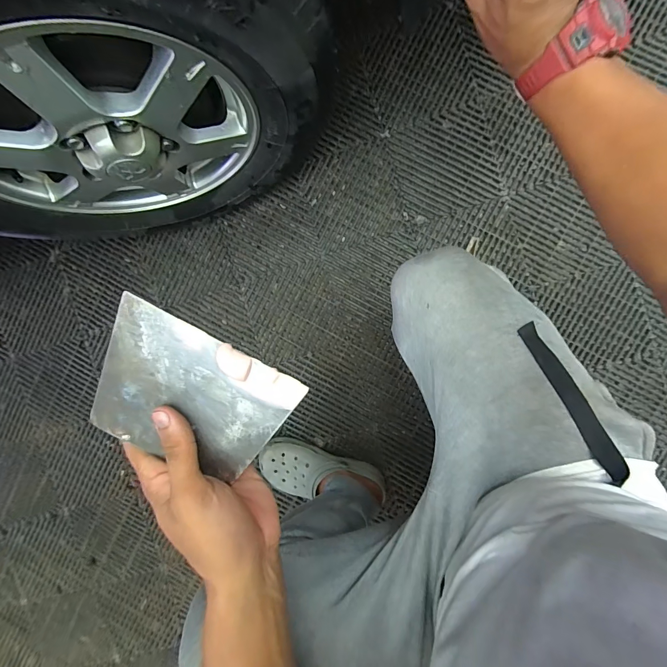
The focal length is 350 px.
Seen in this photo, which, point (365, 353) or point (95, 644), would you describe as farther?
point (95, 644)

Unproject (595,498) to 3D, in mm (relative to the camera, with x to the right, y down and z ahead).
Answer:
(277, 174, 366)

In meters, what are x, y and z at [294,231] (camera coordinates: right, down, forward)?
(-0.087, -0.227, 0.774)

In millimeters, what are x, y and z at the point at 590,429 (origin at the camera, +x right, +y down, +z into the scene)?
(301, 112, 405)

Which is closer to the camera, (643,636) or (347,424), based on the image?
(643,636)

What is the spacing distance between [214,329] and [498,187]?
695 mm

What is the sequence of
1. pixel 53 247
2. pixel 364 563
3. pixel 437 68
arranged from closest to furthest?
1. pixel 364 563
2. pixel 437 68
3. pixel 53 247

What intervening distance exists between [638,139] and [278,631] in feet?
1.474

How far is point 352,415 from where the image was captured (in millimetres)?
790

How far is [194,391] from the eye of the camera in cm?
25.3

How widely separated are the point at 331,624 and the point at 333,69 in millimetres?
651

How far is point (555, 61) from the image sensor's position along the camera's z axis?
0.939 feet

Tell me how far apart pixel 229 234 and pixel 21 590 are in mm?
1031

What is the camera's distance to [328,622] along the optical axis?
34.0 centimetres

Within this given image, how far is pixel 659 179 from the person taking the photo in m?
0.244

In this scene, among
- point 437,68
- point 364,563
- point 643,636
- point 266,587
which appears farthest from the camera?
point 437,68

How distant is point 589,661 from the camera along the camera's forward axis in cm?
18.8

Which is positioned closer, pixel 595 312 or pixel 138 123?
pixel 138 123

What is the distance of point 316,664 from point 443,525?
0.190m

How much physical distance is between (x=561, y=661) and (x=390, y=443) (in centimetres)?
59.9

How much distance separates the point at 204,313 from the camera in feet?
2.648

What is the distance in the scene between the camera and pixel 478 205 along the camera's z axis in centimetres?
73.2

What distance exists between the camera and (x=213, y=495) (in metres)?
0.230
